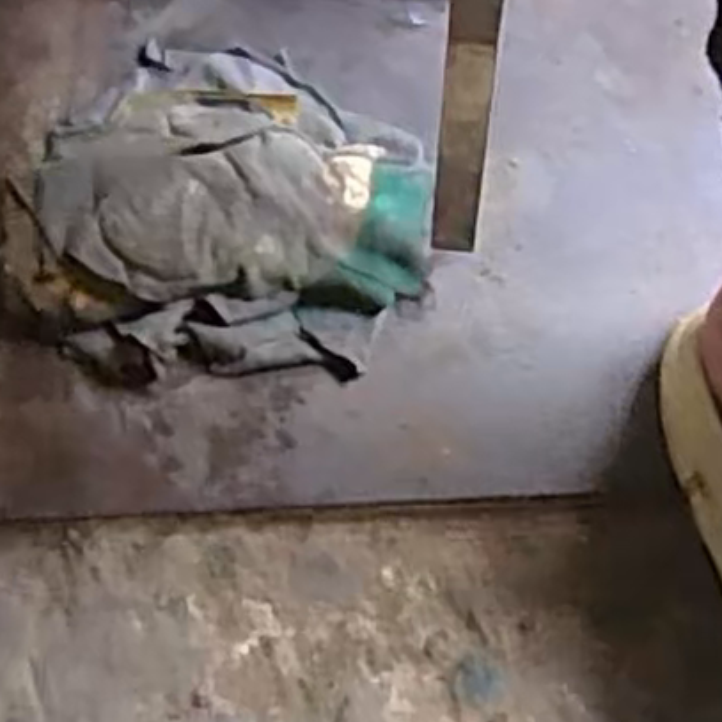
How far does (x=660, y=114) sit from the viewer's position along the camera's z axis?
581 millimetres

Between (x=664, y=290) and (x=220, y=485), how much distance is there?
0.670ft

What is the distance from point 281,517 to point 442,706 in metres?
0.09

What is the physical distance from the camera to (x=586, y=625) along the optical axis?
0.48 m

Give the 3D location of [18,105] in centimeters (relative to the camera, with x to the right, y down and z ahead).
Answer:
(-15.9, -12.0, 58.6)

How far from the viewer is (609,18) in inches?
24.60

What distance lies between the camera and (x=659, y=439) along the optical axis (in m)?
0.50

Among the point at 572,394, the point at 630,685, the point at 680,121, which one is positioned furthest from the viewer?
the point at 680,121

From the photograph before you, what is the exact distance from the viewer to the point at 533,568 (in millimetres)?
486

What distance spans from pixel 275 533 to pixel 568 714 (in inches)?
5.06

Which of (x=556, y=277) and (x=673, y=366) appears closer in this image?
(x=673, y=366)

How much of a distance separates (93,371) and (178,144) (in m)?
0.10

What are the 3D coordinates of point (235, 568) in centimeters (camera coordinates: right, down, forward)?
(-4.7, 7.7, 48.9)

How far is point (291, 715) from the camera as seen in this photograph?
466 mm

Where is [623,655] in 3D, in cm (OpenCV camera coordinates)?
(9.9, 11.0, 47.1)

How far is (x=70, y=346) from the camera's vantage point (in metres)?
0.52

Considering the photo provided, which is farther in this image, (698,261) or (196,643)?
(698,261)

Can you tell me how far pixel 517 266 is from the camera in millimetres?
540

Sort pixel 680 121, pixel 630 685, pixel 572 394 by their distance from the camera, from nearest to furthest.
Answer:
pixel 630 685 → pixel 572 394 → pixel 680 121

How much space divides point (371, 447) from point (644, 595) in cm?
12.1

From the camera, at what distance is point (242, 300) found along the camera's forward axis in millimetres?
517

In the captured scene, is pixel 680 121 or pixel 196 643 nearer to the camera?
pixel 196 643
